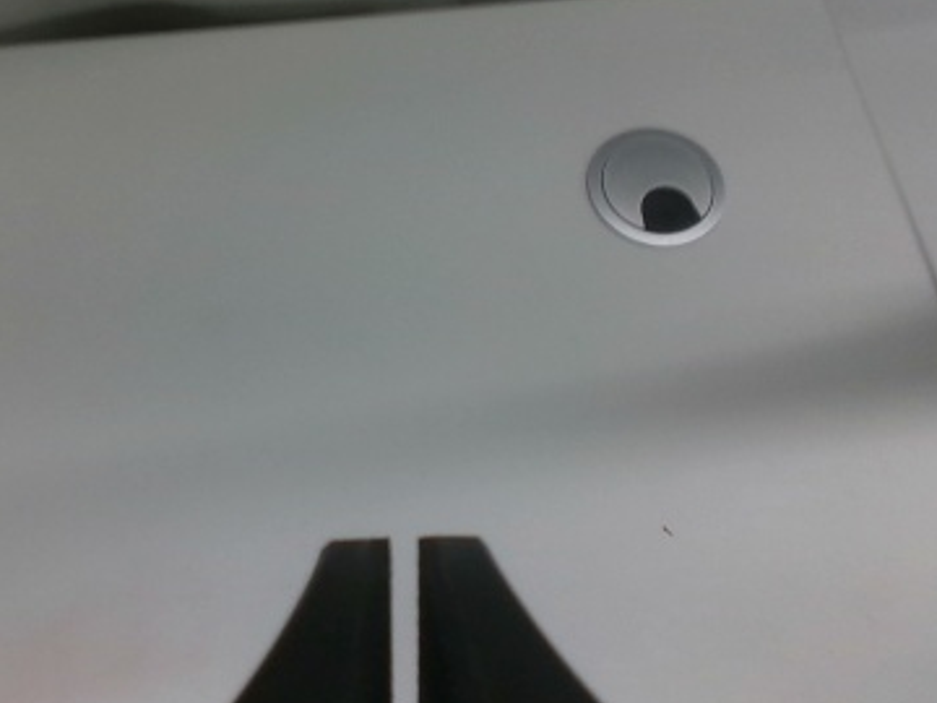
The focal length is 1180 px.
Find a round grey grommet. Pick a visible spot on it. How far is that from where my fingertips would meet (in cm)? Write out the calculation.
Where the fingertips would meet: pixel (432, 621), depth ≈ 11.9 cm
Round grey grommet: pixel (654, 175), depth ≈ 49.3 cm
Forward = object depth − fingertip depth = 49.3 − 11.9 = 37.4 cm
Right of the fingertips ≈ 11.4 cm
Down from the fingertips ≈ -8.7 cm
Distance = √(forward² + right² + down²) = √(37.4² + 11.4² + (-8.7)²) = 40.1 cm
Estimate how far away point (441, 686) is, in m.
0.09
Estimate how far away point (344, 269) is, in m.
0.47
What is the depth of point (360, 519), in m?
0.42
